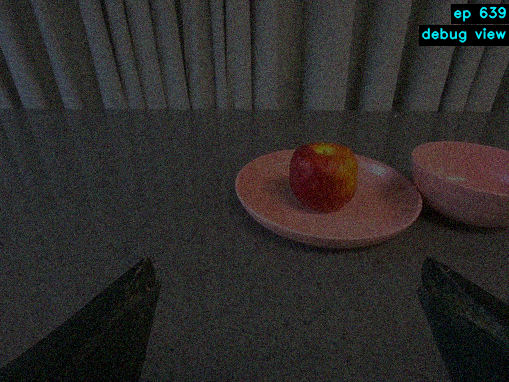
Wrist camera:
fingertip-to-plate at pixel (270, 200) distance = 9.9 inches
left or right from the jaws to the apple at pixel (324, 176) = right
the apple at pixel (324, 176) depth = 11.6 inches
